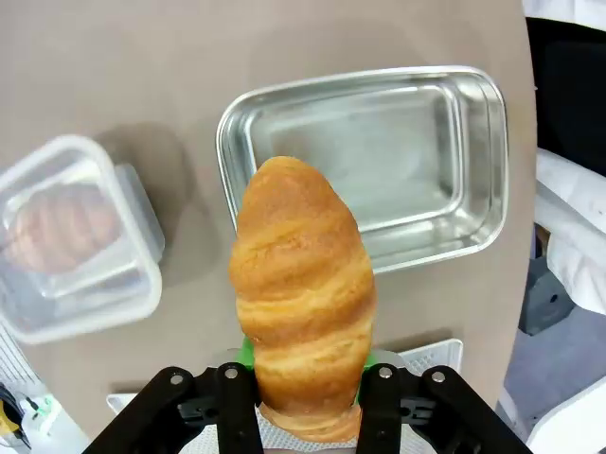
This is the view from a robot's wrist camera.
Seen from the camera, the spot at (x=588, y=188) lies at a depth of 27.3 centimeters.
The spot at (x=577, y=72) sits 21.8 centimeters from the camera.
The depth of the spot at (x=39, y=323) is 22.9 centimeters.
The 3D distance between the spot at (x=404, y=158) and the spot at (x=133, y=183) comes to 19.4 centimeters.
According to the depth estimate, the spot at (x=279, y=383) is 10.0 centimeters from the camera.
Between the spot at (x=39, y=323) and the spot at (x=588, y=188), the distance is 55.0 centimeters.
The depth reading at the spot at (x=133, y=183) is 19.8 centimeters.
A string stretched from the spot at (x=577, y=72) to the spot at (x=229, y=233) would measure 34.8 centimeters.
